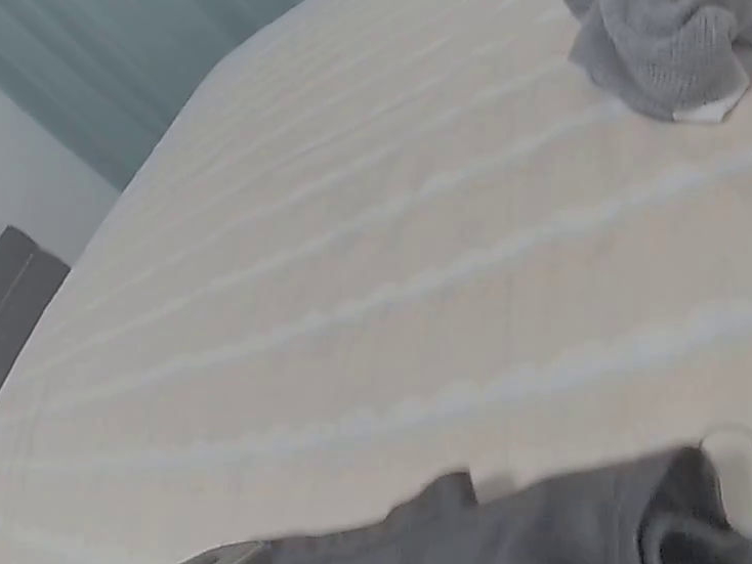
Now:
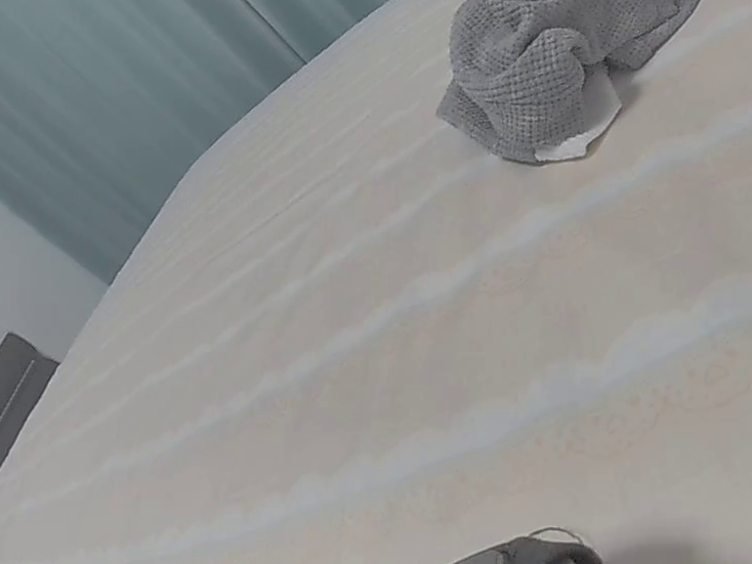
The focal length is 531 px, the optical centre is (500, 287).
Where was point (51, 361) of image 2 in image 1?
[52, 256]
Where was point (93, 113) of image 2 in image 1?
[112, 6]
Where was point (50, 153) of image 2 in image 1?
[63, 45]
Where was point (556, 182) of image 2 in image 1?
[694, 142]
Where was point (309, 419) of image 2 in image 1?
[449, 329]
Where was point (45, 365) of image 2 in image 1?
[46, 259]
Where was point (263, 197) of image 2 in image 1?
[331, 108]
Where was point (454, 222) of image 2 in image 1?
[588, 162]
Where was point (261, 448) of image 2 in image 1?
[391, 354]
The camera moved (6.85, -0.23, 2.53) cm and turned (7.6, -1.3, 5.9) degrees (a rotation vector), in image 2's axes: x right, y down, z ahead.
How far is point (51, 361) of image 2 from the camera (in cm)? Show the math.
Match in image 1: (52, 256)
Lens distortion: too large to triangulate
Depth ≈ 188.0 cm
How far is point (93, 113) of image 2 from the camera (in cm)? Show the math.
Match in image 1: (112, 6)
Lens distortion: too large to triangulate
Depth ≈ 154.6 cm
